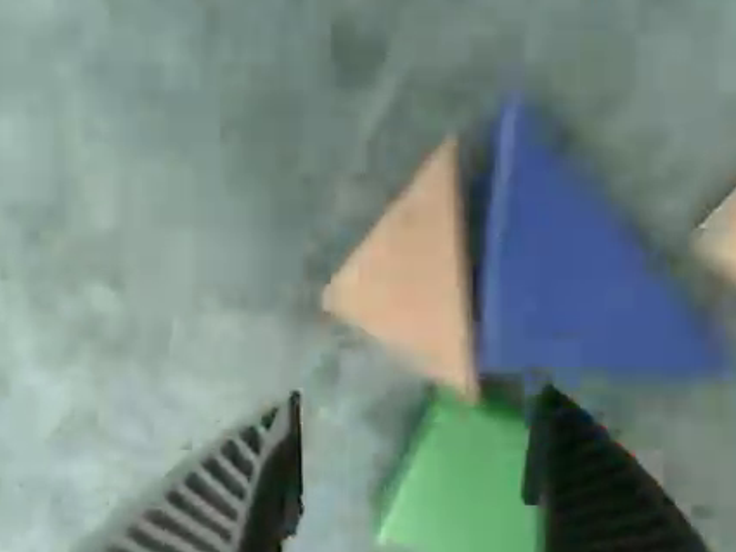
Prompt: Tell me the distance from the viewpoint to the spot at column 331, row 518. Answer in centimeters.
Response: 16.1 centimeters

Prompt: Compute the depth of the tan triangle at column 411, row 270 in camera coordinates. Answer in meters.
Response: 0.126 meters

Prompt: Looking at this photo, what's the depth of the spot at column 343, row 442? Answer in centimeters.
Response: 15.5 centimeters

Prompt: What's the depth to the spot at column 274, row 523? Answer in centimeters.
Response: 10.8 centimeters

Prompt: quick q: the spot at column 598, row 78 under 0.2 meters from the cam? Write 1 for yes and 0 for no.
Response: 1

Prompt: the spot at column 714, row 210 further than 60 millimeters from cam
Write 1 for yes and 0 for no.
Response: 1

